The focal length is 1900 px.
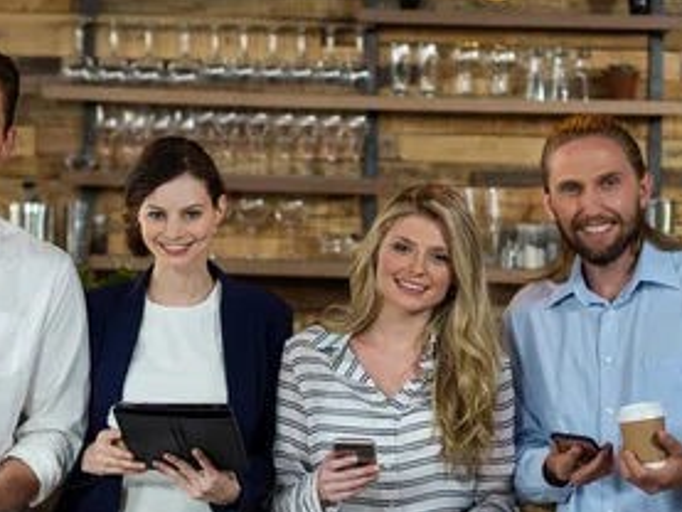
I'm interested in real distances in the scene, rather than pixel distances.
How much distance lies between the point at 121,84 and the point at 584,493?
3.48 metres

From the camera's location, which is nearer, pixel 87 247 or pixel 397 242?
pixel 397 242

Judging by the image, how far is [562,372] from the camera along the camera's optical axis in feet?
10.1

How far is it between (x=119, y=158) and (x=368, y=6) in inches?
38.5

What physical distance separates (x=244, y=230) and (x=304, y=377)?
3.25 meters

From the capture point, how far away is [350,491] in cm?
285

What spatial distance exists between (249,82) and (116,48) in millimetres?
477

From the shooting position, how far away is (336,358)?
9.99ft

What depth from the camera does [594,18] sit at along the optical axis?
6335 mm

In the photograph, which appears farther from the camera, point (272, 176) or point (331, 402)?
point (272, 176)

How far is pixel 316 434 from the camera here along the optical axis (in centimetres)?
301

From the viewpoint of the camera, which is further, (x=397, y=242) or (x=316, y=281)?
(x=316, y=281)

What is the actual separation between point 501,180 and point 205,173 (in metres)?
3.52

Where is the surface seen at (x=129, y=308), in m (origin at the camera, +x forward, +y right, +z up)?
(3.11, -0.35, -0.09)

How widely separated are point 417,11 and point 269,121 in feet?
2.01

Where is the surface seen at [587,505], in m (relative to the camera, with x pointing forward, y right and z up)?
(3.02, 0.39, -0.40)

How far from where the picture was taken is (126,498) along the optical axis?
3.07 meters

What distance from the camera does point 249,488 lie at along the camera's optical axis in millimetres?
2997

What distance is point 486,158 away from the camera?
21.3ft

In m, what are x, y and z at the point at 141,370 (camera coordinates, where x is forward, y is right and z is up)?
(3.07, -0.32, -0.19)

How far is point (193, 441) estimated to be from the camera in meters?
2.84
